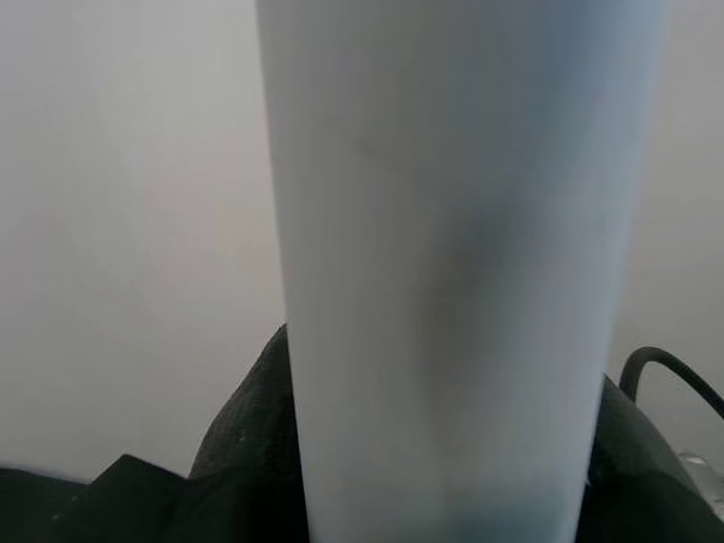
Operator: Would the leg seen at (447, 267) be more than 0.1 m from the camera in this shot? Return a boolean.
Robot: False
